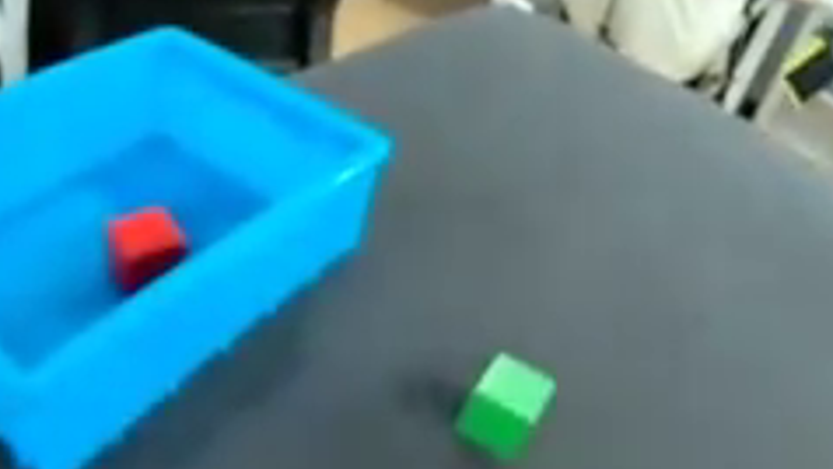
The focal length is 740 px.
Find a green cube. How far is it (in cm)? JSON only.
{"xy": [502, 411], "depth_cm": 32.0}
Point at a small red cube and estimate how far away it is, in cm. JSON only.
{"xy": [145, 236], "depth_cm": 31.7}
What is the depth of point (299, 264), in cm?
35.0
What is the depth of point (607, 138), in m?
0.623
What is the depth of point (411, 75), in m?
0.599
